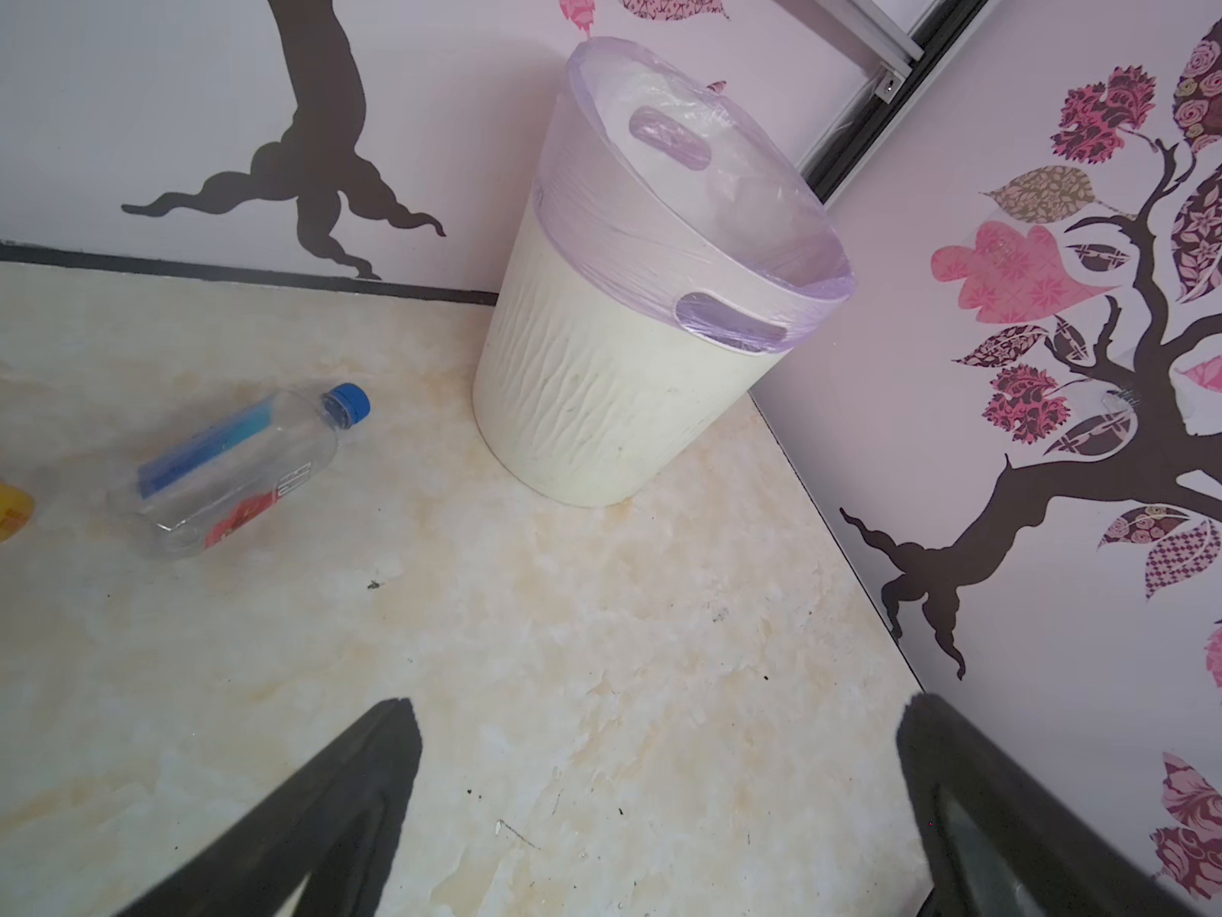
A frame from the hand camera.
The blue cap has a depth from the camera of 16 inches.
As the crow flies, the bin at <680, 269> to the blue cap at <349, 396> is 11 inches.
